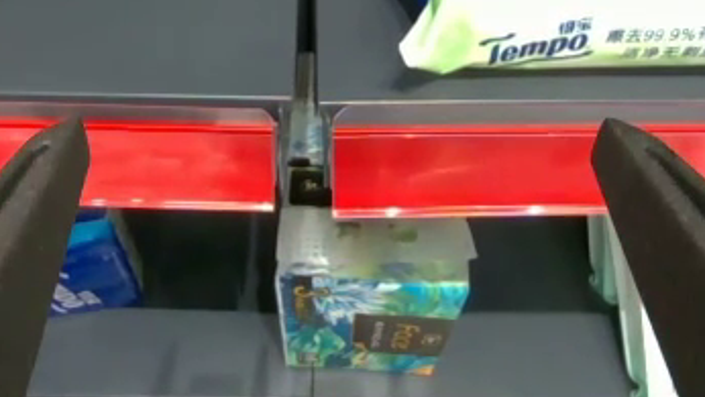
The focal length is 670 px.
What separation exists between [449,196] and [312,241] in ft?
0.638

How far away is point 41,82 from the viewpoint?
26.0 cm

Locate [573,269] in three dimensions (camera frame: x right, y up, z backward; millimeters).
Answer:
(214, -68, -678)

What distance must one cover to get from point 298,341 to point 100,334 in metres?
0.203

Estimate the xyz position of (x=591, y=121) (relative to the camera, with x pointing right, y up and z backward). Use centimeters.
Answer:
(9.4, 3.1, -27.1)

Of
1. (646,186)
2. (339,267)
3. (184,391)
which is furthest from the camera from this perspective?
(184,391)

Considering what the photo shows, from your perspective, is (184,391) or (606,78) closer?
(606,78)

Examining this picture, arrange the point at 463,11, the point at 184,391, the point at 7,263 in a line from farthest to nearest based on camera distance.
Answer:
the point at 184,391, the point at 463,11, the point at 7,263

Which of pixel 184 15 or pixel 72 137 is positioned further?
pixel 184 15

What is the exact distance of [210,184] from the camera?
26.8 cm

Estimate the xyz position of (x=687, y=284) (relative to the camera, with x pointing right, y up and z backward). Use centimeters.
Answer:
(4.8, -1.2, -10.1)

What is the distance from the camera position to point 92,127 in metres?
0.253

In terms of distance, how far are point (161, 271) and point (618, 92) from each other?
49.3 centimetres

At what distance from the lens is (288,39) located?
0.280m

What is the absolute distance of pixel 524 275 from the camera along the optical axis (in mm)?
672

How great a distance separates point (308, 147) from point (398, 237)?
0.207 m

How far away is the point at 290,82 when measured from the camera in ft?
0.874

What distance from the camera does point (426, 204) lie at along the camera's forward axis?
11.07 inches

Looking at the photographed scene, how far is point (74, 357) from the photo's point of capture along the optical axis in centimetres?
60.5

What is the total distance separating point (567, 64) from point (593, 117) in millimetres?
23

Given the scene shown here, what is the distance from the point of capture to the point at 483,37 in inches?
9.95

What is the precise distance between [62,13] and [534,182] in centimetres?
21.5

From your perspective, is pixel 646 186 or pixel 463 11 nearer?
pixel 646 186
